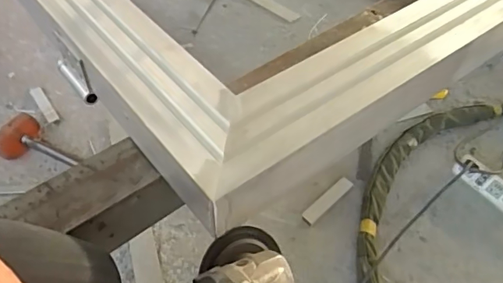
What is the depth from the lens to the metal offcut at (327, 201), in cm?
101.0
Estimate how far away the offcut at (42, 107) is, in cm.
119.7
